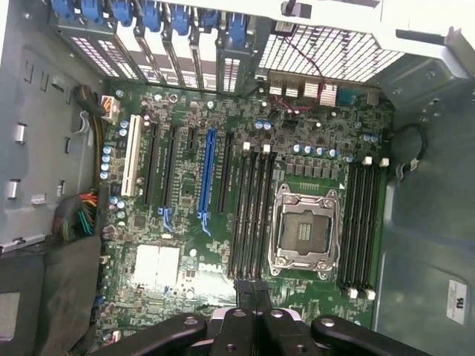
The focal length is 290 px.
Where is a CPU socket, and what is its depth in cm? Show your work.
Position in the image: (304, 226)
Endpoints: (302, 269), (308, 195)
Size in pixels = √((308 − 302)² + (269 − 195)²) = 74 px
Real size ≈ 8.3 cm
Distance from the camera = focal length × real size ÷ size in pixels = 290 × 8.3 ÷ 74 = 32.5 cm
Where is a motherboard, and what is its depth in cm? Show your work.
Position in the image: (233, 188)
Endpoints: (108, 208), (380, 227)
Size in pixels = √((380 − 108)² + (227 − 208)²) = 273 px
Real size ≈ 30.3 cm
Distance from the camera = focal length × real size ÷ size in pixels = 290 × 30.3 ÷ 273 = 32.2 cm
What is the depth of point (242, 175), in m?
0.325
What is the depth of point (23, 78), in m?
0.194
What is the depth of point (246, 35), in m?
0.217
